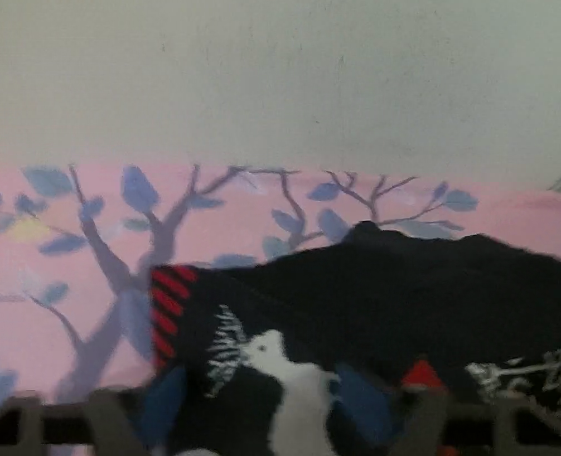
Prompt: What distance is the spot at (301, 227) from the camera at?
Response: 29.3 cm

Prompt: Find the pale wall. Give the pixel, then the depth in centimetres. Answer "not visible" if you can't see it.
Response: (259, 55), 28.5 cm

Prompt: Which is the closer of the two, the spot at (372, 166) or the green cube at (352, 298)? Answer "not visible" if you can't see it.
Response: not visible

Prompt: If I'm looking through this camera, how far away is the spot at (105, 18)?
Response: 24.8 cm

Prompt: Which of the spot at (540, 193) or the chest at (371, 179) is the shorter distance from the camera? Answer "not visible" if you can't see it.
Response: not visible

